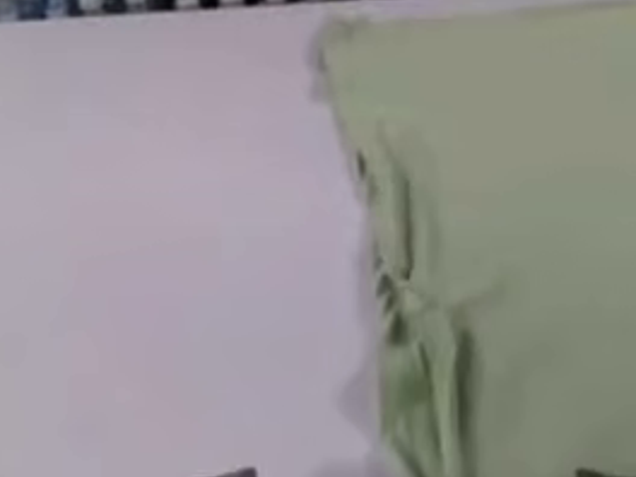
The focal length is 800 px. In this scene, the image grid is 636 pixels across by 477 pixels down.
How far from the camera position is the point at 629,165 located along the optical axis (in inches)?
16.22

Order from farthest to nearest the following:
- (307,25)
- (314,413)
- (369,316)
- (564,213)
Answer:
1. (307,25)
2. (564,213)
3. (369,316)
4. (314,413)

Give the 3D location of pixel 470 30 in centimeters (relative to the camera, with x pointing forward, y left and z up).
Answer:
(56.5, -10.9, 14.6)

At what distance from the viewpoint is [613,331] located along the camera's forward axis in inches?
12.24

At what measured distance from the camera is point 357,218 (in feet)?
1.29

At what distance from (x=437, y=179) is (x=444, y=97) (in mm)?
96

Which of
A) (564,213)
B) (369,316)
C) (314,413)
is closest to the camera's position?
(314,413)

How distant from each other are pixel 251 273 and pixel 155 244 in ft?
0.18

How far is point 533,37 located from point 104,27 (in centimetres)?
31.7

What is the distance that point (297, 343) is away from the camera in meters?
0.32

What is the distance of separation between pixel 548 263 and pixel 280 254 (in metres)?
0.12

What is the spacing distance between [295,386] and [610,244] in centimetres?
16.2

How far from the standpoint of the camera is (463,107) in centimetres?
47.7

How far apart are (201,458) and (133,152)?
0.757 feet

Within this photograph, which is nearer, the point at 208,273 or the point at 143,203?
the point at 208,273

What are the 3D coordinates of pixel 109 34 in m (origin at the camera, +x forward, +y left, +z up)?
(0.611, 0.153, 0.149)

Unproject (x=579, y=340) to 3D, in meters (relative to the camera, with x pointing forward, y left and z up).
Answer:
(0.307, -0.104, -0.041)

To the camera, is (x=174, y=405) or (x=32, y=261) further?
(x=32, y=261)

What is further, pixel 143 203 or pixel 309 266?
pixel 143 203

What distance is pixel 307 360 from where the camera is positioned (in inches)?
12.44

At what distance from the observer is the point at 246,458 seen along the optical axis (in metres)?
0.28

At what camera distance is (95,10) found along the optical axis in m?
1.33

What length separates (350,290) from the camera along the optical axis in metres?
0.35
